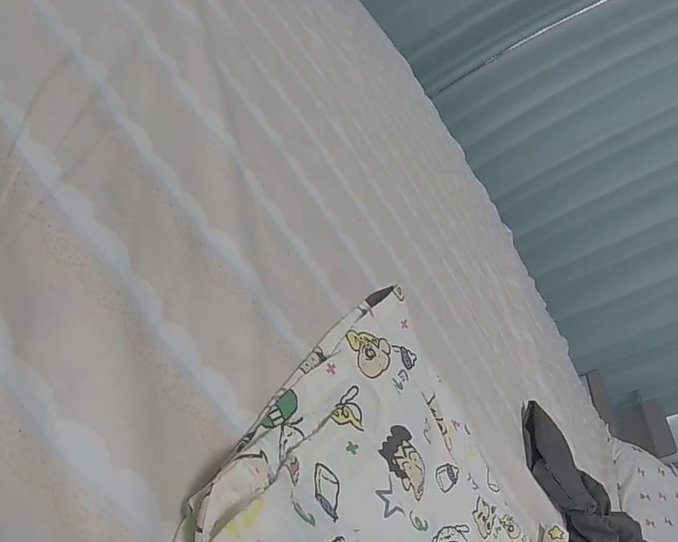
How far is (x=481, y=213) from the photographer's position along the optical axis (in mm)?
1082

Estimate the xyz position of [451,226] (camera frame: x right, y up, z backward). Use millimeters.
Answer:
(187, 80, -768)

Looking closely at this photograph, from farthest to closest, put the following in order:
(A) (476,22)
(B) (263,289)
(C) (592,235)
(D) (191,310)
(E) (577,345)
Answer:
(E) (577,345) > (C) (592,235) > (A) (476,22) > (B) (263,289) > (D) (191,310)

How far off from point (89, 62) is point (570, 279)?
168.4 centimetres

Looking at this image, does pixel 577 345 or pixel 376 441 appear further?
pixel 577 345

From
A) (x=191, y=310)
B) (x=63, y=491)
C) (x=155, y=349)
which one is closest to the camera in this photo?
(x=63, y=491)

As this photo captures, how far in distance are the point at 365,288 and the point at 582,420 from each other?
101.0 cm

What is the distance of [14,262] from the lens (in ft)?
0.549

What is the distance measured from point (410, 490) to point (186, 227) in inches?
9.18

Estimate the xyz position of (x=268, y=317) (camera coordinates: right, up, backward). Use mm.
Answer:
(-43, -27, -278)

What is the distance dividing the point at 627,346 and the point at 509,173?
878 millimetres

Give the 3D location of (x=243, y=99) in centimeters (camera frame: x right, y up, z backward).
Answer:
(-8.2, 15.3, -40.3)

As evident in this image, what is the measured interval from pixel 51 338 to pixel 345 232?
29.6cm

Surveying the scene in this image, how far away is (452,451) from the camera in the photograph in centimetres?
37.7

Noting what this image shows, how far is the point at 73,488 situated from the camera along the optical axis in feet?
0.443

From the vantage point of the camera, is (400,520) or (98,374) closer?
(98,374)

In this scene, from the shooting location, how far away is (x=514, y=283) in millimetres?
1044

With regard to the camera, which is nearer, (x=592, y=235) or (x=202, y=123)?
(x=202, y=123)

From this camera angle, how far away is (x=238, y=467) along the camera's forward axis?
0.171 meters

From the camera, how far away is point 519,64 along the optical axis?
1.375 meters

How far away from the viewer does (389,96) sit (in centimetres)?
86.9

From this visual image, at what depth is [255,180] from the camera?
1.149ft

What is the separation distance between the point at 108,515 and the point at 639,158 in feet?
5.574
